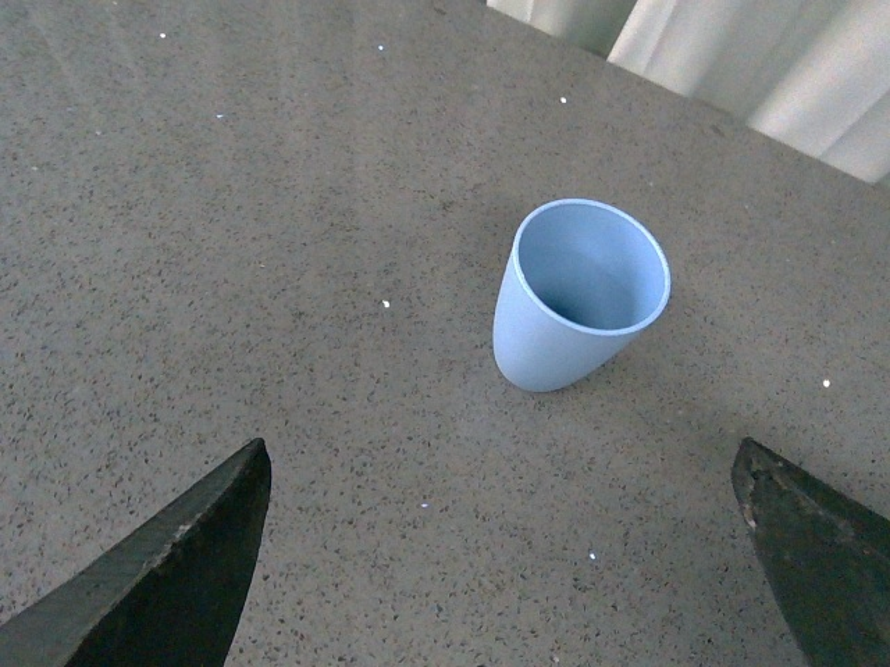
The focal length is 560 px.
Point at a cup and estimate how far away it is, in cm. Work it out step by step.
Location: (586, 284)
Endpoints: (557, 388), (608, 206)
Size in pixels = √((608 − 557)² + (388 − 206)²) = 189 px
True size ≈ 10.3 cm
Distance from the camera = focal length × true size ÷ size in pixels = 560 × 10.3 ÷ 189 = 30.5 cm
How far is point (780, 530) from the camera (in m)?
0.087
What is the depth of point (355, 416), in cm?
31.9
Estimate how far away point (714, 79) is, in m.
0.510
